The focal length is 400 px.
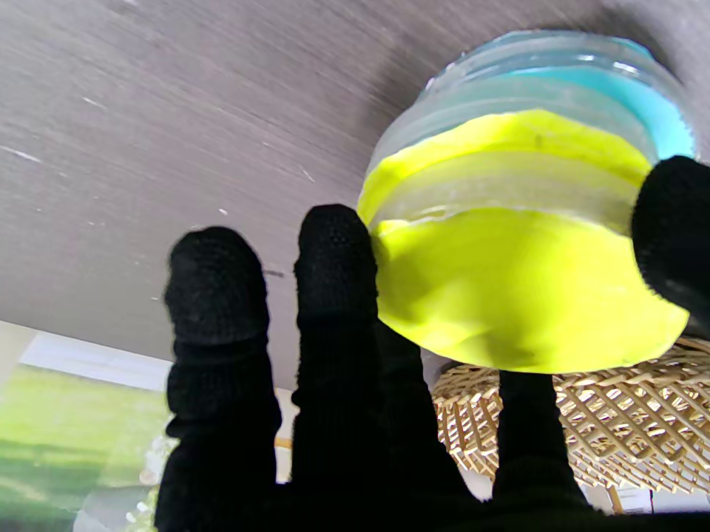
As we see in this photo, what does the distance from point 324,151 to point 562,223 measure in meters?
0.094

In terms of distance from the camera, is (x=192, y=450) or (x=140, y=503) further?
(x=140, y=503)

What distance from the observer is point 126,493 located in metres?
0.463

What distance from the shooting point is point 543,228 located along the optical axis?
81mm

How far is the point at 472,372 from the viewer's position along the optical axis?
299 millimetres

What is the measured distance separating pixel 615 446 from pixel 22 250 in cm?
36.9

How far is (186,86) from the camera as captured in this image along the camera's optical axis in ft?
0.446

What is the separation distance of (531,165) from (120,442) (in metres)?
0.550

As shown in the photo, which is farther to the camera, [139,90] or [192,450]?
[139,90]

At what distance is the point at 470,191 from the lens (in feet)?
0.275

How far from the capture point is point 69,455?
1.520ft

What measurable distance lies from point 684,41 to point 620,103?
2.5 centimetres

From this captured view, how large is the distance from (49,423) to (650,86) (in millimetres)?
595

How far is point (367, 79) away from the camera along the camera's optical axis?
0.392 ft

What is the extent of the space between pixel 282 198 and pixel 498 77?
11.0 centimetres

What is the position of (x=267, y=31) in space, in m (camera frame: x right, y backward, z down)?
(-0.024, -0.113, -0.064)

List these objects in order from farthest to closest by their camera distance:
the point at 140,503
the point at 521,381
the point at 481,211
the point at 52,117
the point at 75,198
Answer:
the point at 140,503 → the point at 75,198 → the point at 52,117 → the point at 521,381 → the point at 481,211

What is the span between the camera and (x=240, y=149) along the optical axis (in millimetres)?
157

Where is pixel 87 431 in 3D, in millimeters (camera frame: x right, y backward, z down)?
(-295, -480, 185)

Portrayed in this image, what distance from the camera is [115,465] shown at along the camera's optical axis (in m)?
0.472

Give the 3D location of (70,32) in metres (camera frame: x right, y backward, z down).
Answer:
(-0.084, -0.126, -0.069)

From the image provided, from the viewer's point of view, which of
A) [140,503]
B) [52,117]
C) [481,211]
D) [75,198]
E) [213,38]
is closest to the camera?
[481,211]

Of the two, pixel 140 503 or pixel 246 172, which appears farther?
pixel 140 503
